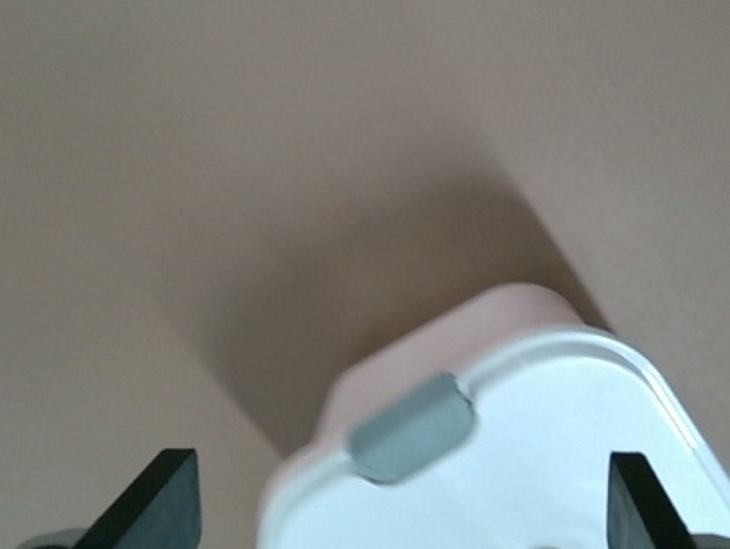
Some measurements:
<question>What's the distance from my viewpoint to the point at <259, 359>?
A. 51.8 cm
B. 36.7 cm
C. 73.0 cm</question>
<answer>A.</answer>
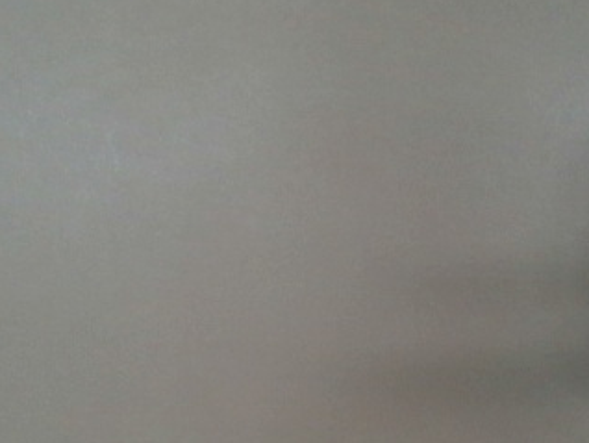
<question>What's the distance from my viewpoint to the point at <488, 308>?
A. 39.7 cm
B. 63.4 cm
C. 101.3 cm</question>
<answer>B.</answer>
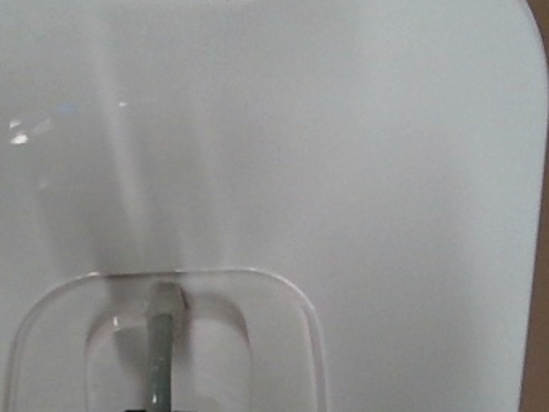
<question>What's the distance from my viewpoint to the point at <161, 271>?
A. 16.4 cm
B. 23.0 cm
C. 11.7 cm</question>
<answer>A.</answer>
